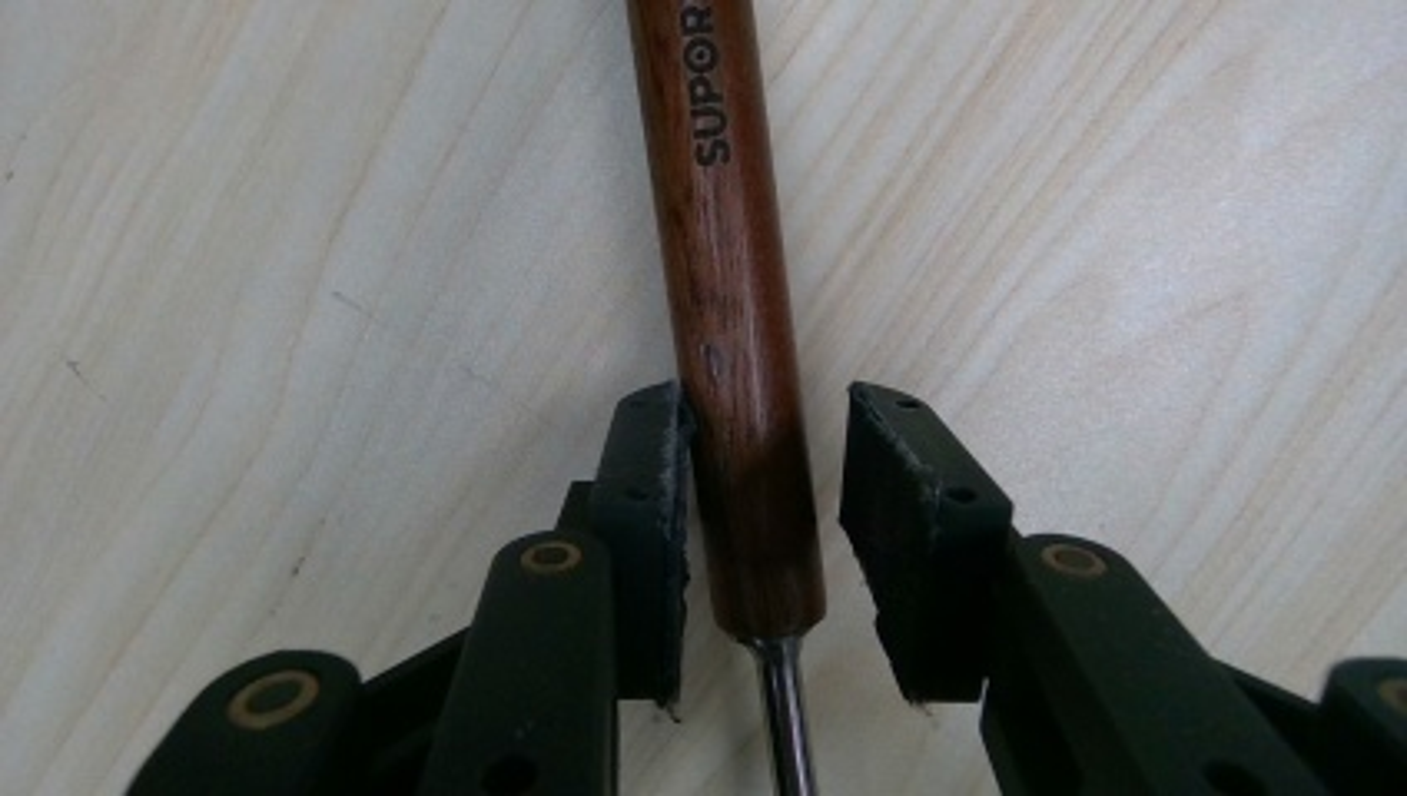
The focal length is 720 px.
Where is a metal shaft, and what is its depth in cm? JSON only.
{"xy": [781, 714], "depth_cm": 9.2}
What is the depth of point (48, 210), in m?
0.122
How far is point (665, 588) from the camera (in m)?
0.073
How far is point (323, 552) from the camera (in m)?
0.126
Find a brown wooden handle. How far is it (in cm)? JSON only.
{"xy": [731, 296], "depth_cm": 8.6}
